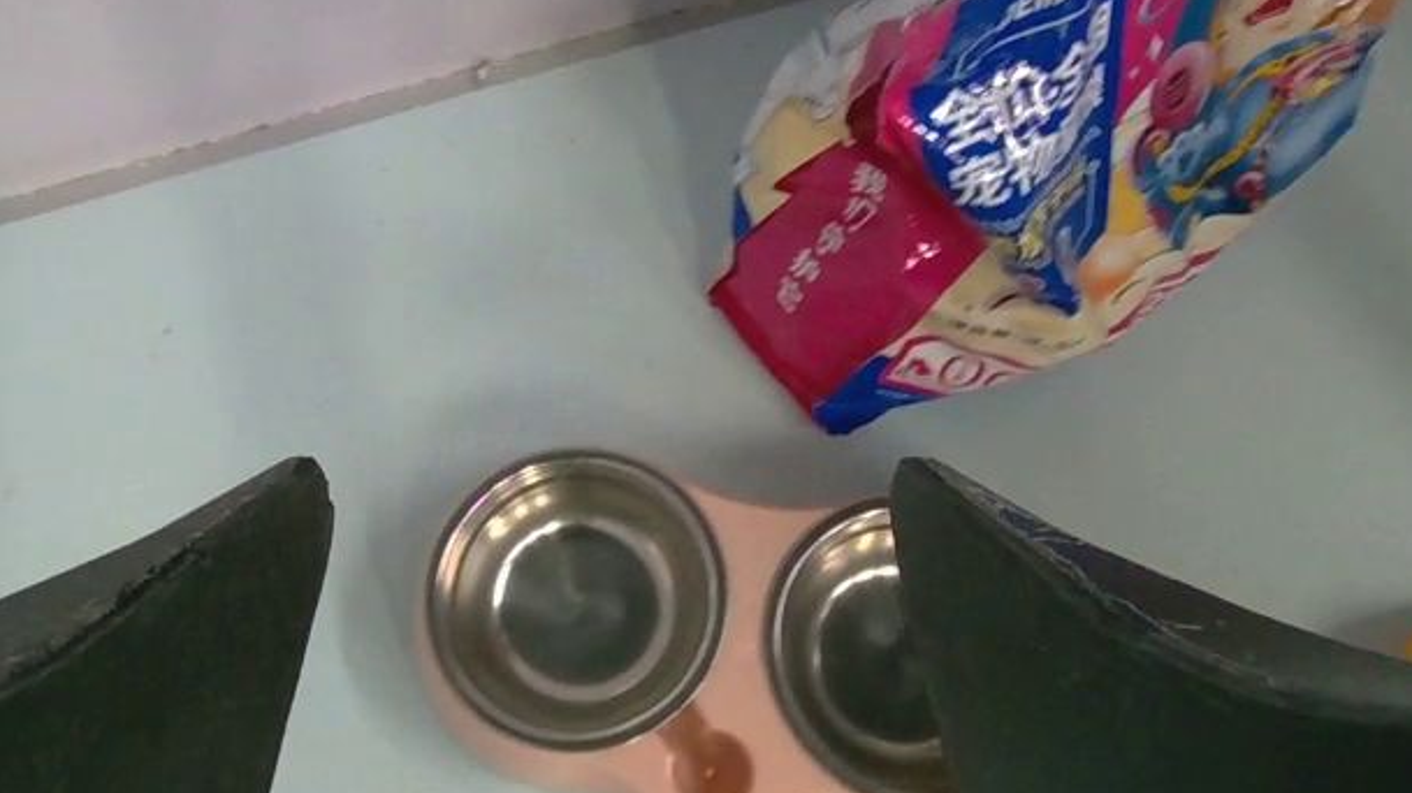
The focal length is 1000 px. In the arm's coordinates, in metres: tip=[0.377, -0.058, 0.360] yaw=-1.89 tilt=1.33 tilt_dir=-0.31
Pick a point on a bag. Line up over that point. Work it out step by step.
Bag: pixel (1039, 124)
Going straight down, the gripper lands at: (642, 710)
Gap right in the image ≈ 0.142 m
Gap up in the image ≈ 0.171 m
Image right, in the arm's axes = (cos(yaw), sin(yaw)) = (cos(-1.89), sin(-1.89)) = (-0.314, -0.949)
Image up, in the arm's axes = (-sin(yaw), cos(yaw)) = (0.949, -0.314)
Move = gap right × image right + gap up × image up = 0.142 × (-0.314, -0.949) + 0.171 × (0.949, -0.314) = (0.118, -0.188) m
Goal = tip + move = (0.377, -0.058) + (0.118, -0.188) = (0.495, -0.246) m
Distance to move = √(0.118² + (-0.188)²) = 0.222 m
Lined up before moving (within 0.02 m)? 0.222 ≥ 0.02, so no
